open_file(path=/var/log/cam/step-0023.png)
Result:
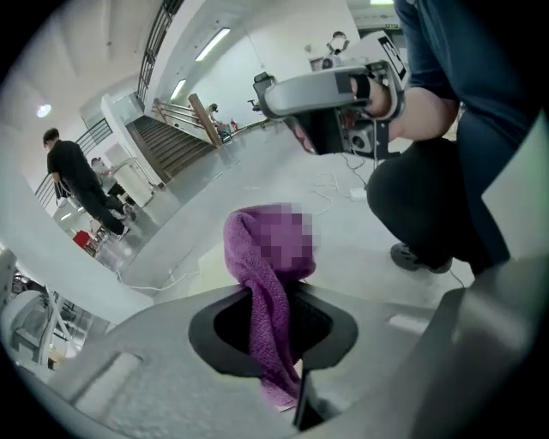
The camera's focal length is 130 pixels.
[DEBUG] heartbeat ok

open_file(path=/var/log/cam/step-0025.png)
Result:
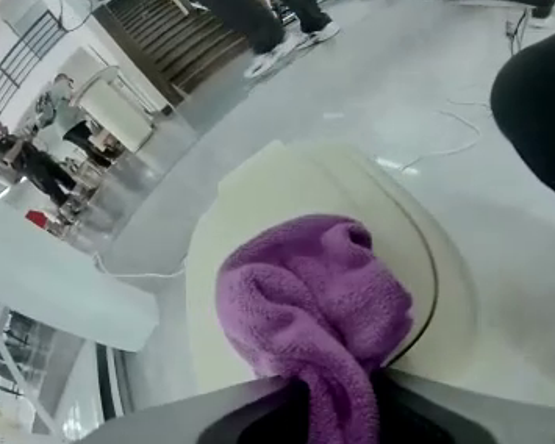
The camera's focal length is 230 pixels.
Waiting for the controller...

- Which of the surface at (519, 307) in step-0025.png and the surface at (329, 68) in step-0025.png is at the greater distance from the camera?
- The surface at (329, 68) in step-0025.png
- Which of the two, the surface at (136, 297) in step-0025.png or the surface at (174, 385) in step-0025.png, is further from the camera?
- The surface at (136, 297) in step-0025.png
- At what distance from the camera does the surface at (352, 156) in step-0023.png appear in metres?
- About 1.056 m
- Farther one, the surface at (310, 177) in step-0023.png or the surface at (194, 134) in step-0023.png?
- The surface at (194, 134) in step-0023.png
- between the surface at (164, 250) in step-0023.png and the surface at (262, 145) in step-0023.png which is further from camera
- The surface at (262, 145) in step-0023.png
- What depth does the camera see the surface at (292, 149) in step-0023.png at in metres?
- About 1.597 m
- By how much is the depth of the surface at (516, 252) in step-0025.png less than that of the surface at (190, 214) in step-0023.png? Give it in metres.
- 0.528 m
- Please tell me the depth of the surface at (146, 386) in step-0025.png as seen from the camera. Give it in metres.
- About 0.808 m
